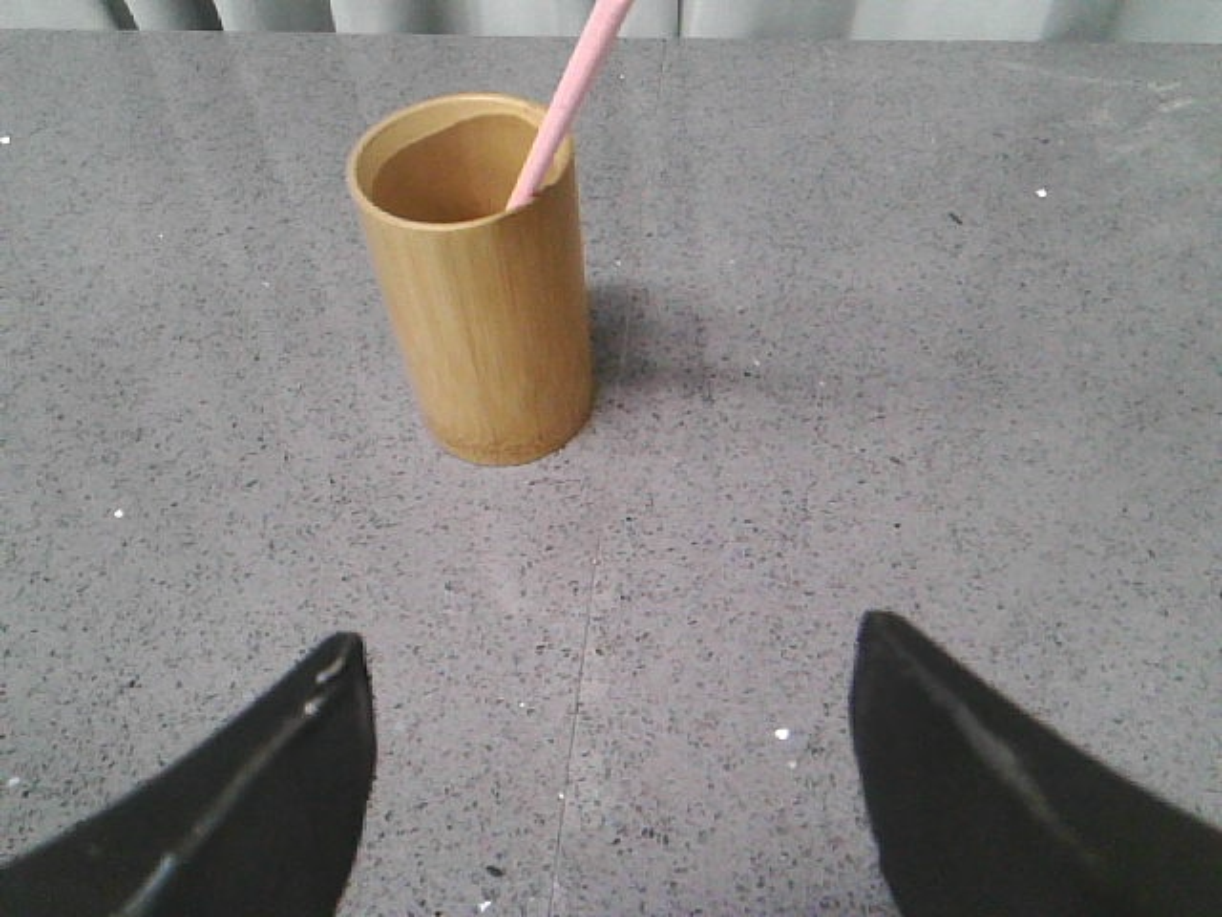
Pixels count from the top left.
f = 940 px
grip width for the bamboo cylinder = 7 cm
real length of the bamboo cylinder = 15 cm
